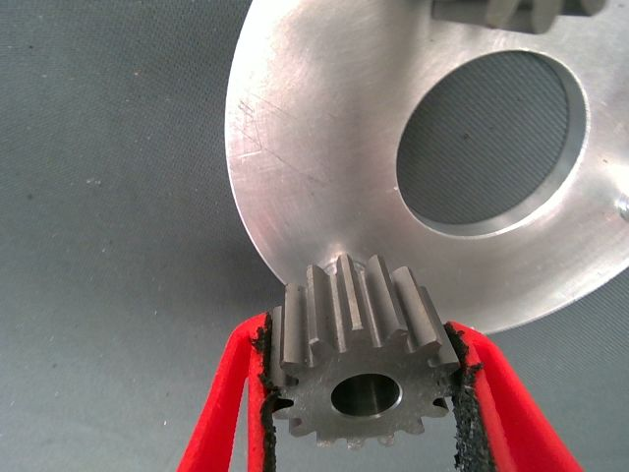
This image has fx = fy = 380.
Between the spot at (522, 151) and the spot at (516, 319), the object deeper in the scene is the spot at (516, 319).
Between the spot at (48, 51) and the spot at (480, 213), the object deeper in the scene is the spot at (480, 213).
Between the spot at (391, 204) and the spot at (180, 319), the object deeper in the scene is the spot at (180, 319).
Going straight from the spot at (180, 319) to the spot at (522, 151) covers 121mm.
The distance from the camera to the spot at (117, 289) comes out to 124mm.
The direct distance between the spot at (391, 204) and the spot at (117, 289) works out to 92mm.
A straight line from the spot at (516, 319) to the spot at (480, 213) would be 44mm long.
